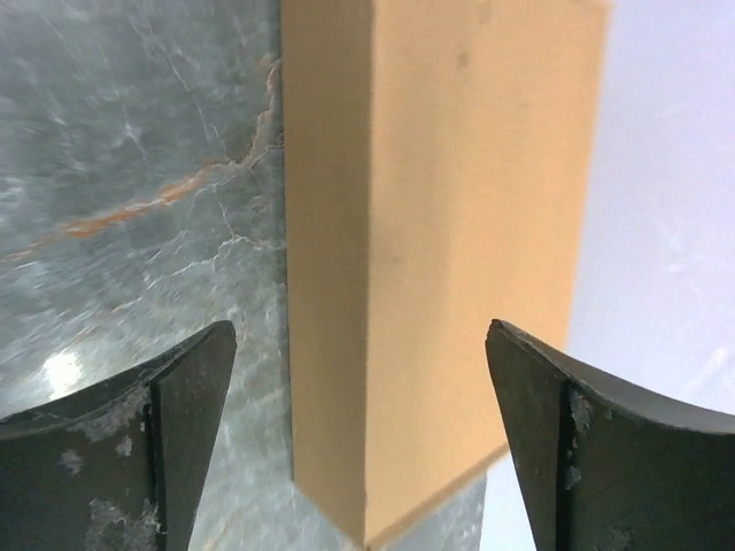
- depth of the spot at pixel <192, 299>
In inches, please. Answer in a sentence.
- Measured from the camera, the spot at pixel <192, 299> is 7.3 in away.
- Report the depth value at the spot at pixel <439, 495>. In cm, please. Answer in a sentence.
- The range from the camera to the spot at pixel <439, 495> is 23.2 cm.
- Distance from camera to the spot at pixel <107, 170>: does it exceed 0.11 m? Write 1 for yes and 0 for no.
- 1
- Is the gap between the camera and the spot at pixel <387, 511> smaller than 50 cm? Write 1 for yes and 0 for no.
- 1
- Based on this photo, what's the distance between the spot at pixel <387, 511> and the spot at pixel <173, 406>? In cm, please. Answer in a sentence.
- Measured point to point, the spot at pixel <387, 511> and the spot at pixel <173, 406> are 13.9 cm apart.
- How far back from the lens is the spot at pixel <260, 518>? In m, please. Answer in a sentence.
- The distance from the camera to the spot at pixel <260, 518> is 0.236 m.
